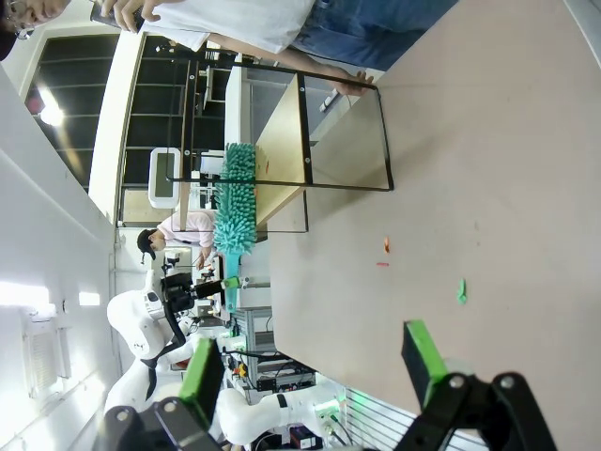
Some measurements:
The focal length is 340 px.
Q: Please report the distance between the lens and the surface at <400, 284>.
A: It's about 21.2in away.
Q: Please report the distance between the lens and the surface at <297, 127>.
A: It's about 20.4in away.
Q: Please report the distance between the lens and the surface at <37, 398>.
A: It's about 77.9in away.
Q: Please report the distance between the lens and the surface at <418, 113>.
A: It's about 19.0in away.
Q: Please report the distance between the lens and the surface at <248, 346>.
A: It's about 92.3in away.
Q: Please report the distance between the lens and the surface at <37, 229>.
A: It's about 96.1in away.
